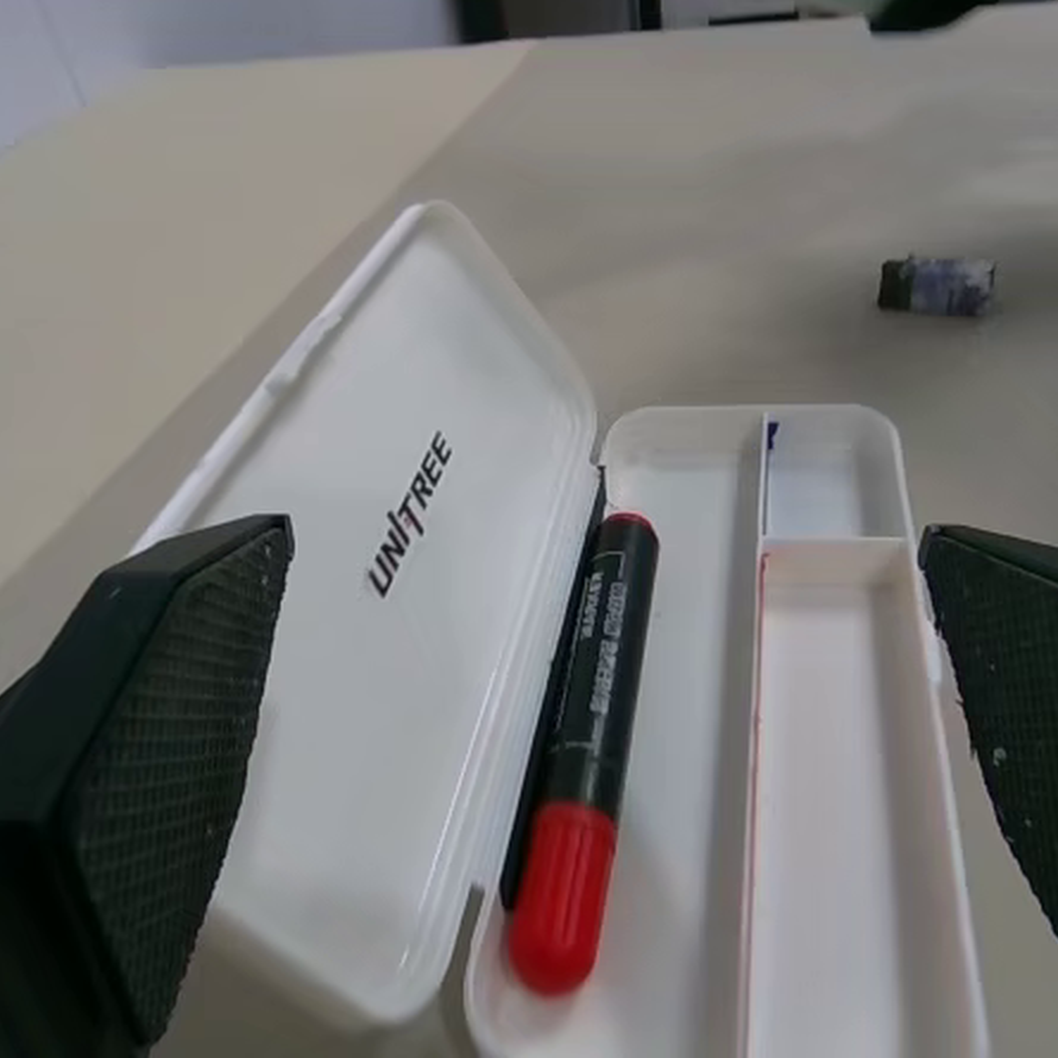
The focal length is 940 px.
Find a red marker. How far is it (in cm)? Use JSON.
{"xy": [559, 909], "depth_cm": 17.8}
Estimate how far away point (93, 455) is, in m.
0.373
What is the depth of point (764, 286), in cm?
38.4
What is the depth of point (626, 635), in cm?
22.4
